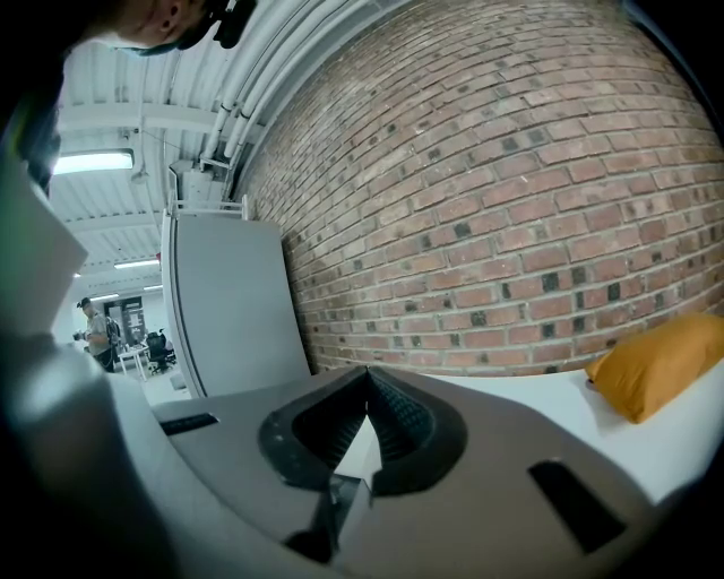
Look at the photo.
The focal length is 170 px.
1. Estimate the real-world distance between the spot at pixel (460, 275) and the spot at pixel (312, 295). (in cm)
66.0
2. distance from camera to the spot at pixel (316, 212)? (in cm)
73.5
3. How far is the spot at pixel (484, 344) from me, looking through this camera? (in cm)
39.1
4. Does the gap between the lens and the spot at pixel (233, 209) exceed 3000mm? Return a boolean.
false
